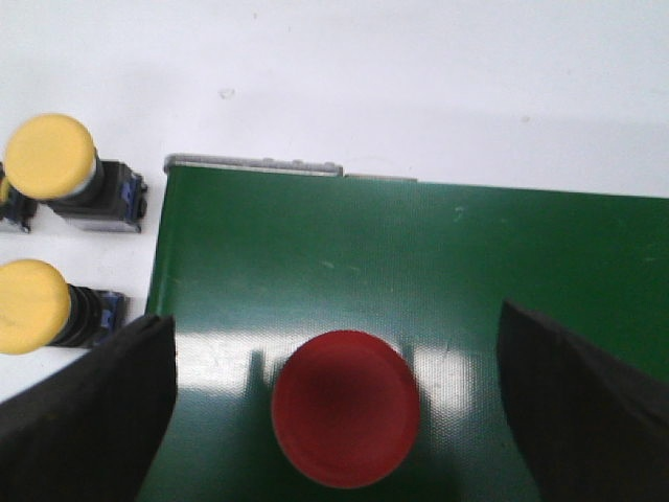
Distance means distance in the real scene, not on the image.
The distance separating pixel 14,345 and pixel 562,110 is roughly 30.7 cm.
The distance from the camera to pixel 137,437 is 9.4 cm.
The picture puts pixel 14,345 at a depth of 20.1 cm.
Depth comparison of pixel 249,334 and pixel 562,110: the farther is pixel 562,110.
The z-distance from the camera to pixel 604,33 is 32.6 cm.
